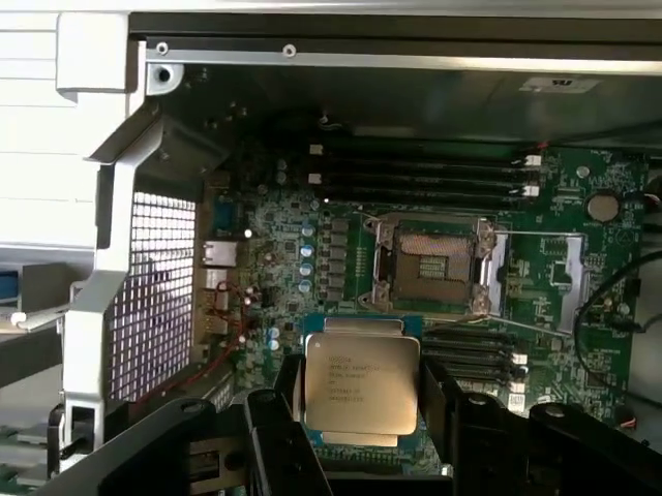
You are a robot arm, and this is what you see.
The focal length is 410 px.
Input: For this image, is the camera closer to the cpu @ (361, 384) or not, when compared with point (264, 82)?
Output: yes
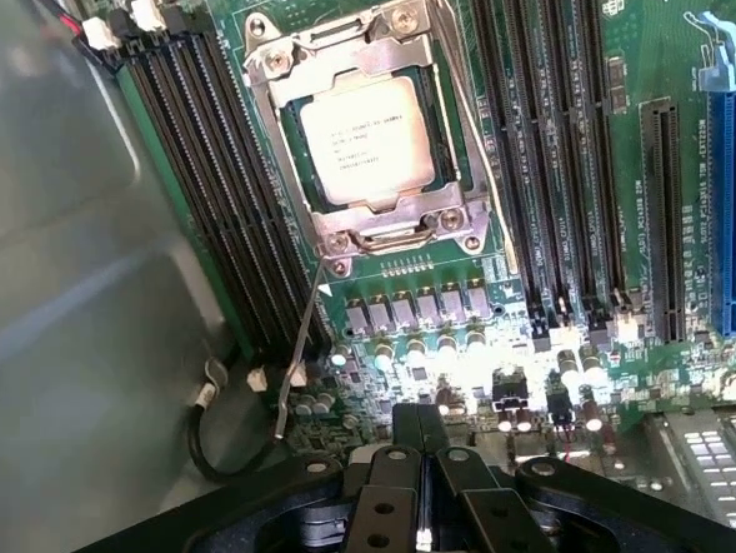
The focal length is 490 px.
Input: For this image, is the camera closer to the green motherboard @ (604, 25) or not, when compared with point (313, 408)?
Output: yes
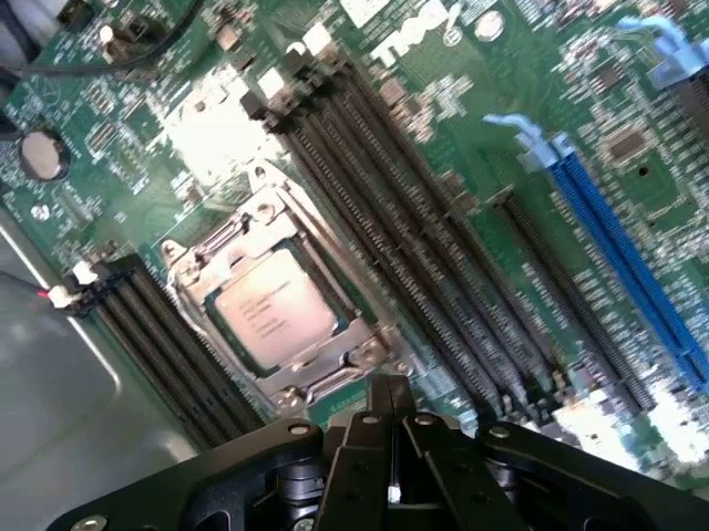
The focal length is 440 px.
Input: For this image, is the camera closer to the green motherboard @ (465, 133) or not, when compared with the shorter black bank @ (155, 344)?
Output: yes
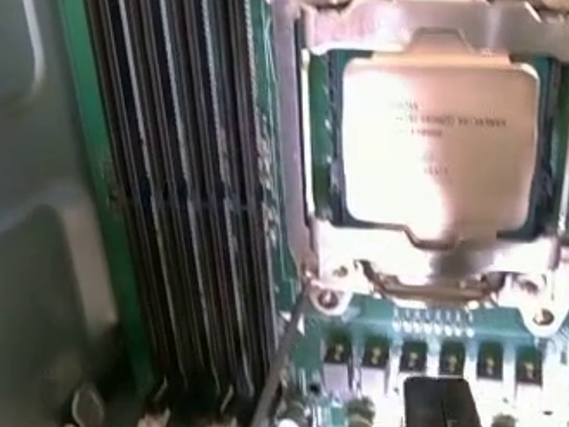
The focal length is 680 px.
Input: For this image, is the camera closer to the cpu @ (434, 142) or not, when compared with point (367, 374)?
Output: yes
